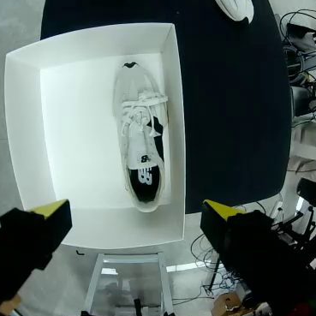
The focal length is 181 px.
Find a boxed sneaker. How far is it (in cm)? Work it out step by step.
Position in the image: (143, 139)
Endpoints: (118, 136), (162, 136)
Apparent size = 162 - 118 = 44 px
True size ≈ 8.4 cm
Depth = focal length * true size / apparent size = 181 * 8.4 / 44 = 34.6 cm
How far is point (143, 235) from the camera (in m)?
0.322
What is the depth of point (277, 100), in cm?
38.2
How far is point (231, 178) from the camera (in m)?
0.414
